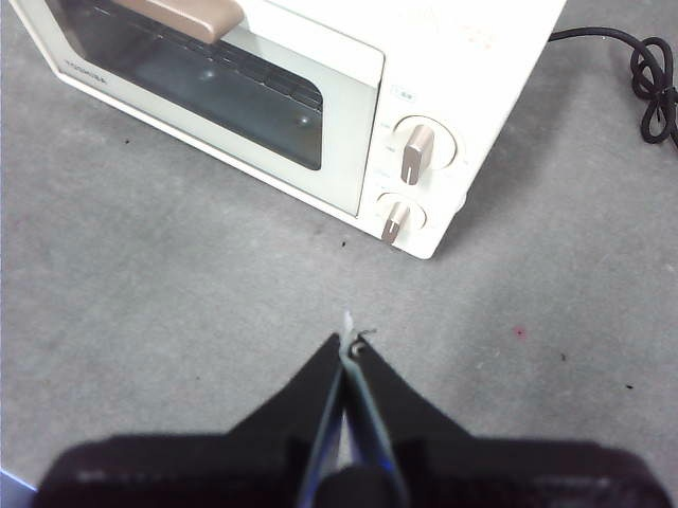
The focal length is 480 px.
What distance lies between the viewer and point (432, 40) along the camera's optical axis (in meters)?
0.225

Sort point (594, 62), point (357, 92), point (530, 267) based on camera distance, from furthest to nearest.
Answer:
1. point (594, 62)
2. point (530, 267)
3. point (357, 92)

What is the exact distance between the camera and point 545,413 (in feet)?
1.167

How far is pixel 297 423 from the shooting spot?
82 mm

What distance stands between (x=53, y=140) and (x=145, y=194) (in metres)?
0.103

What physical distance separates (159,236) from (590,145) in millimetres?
412

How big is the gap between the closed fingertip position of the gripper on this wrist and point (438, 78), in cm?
14.8

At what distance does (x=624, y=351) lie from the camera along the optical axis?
1.248ft

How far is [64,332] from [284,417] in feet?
1.105

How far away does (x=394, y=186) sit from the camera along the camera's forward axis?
1.012ft

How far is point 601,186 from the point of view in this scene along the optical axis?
452 millimetres

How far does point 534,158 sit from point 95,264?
400 mm

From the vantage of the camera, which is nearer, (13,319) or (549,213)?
(13,319)

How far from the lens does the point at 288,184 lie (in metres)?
0.384

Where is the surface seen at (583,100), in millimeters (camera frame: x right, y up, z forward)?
(245, 159, 499)

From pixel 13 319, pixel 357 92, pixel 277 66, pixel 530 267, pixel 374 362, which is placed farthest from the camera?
pixel 530 267

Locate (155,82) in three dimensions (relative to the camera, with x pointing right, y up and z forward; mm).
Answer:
(-171, 152, 426)

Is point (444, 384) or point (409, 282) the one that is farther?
point (409, 282)

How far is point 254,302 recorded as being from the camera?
1.235ft

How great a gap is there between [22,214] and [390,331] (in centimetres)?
31.5

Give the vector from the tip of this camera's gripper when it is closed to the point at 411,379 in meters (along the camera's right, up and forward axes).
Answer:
(0.048, -0.070, 0.226)

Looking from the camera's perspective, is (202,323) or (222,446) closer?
(222,446)

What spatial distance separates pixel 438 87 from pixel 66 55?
32.3cm

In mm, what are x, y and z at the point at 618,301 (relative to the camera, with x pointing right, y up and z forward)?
(225, -41, 400)

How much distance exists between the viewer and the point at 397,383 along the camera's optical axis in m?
0.099

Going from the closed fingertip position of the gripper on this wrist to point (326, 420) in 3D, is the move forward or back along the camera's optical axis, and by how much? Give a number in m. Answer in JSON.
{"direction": "back", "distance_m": 0.041}

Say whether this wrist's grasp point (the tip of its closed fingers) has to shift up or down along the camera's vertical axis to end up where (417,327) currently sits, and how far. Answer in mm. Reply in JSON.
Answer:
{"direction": "down", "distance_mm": 34}
